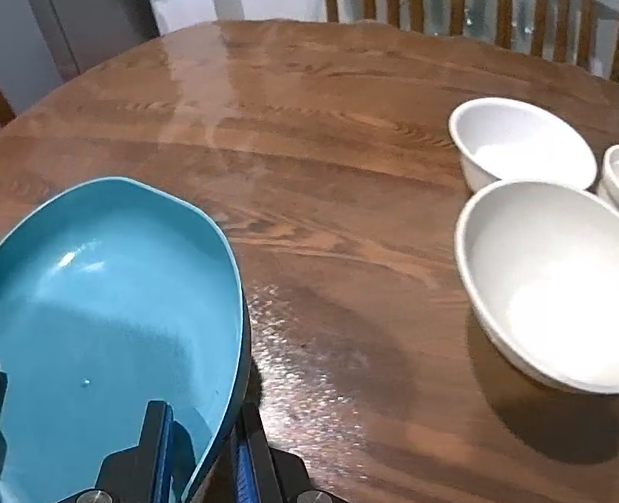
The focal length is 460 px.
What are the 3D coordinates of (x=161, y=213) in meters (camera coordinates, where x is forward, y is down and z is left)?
(0.152, -0.014, 0.051)

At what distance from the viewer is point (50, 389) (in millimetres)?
136

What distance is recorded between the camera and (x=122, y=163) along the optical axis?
389 millimetres

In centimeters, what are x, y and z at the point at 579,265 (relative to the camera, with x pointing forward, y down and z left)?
(26.1, 0.4, -17.9)

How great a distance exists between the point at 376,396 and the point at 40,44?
49.25 inches

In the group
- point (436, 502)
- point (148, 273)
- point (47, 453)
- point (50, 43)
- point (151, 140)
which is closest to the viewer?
point (47, 453)

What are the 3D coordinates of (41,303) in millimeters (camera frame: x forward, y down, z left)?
(155, 19, 104)

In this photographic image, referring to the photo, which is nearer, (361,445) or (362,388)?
(361,445)

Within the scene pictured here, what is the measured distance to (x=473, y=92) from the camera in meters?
0.45

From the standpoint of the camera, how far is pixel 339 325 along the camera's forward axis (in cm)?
26.5

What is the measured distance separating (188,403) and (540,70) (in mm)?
578

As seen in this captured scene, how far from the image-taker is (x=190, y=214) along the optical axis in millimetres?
144

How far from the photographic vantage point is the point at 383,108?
426 millimetres

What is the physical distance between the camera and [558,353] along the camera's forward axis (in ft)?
0.80

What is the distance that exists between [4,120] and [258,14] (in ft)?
3.63

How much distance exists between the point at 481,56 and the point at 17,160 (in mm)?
566

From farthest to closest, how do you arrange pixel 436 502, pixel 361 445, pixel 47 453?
pixel 361 445 → pixel 436 502 → pixel 47 453

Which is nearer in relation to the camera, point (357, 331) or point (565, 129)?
point (357, 331)

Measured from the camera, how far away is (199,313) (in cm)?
14.3

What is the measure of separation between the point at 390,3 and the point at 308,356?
1125mm

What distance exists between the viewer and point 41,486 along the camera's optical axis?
115 millimetres

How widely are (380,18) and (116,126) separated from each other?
3.218ft

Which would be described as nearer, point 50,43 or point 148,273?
point 148,273
